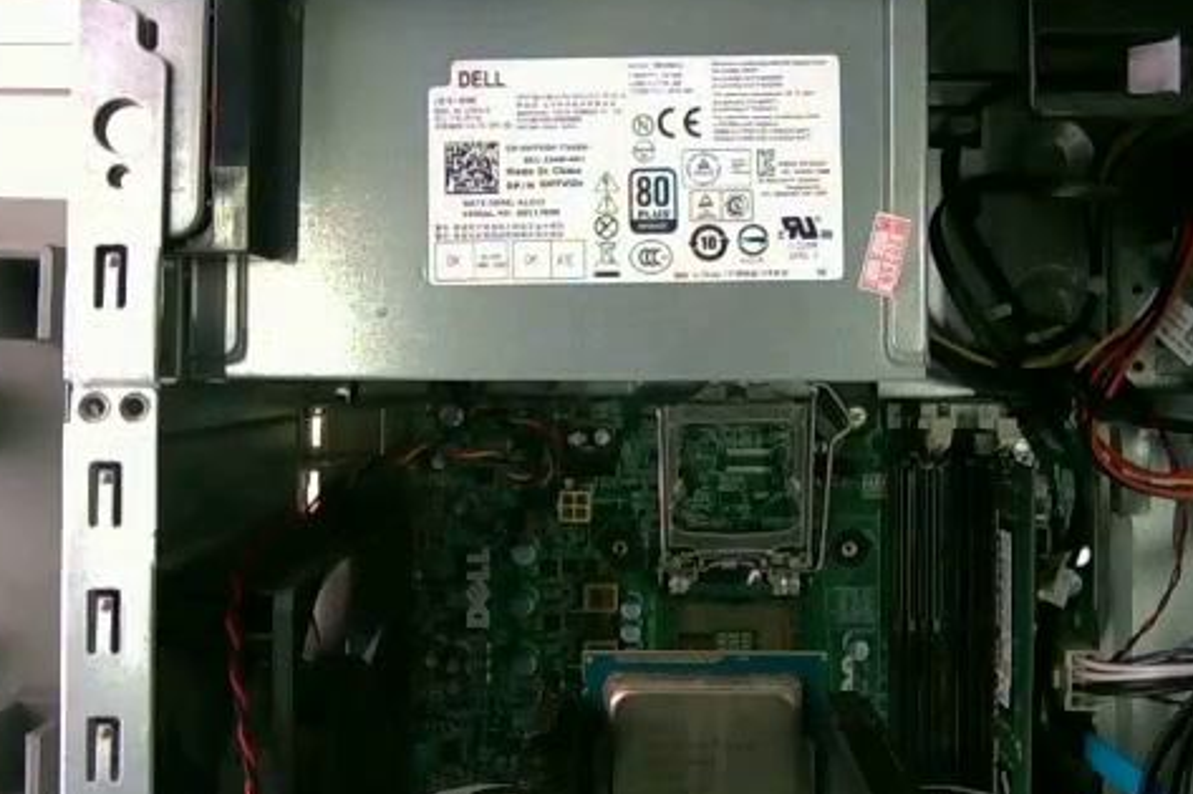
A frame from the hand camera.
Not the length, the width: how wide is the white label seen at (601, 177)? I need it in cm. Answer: 4.2
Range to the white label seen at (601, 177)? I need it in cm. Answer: 18.7
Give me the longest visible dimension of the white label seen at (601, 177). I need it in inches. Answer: 3.1
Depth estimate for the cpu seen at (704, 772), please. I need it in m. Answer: 0.150
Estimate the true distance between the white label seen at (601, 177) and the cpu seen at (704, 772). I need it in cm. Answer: 10.4
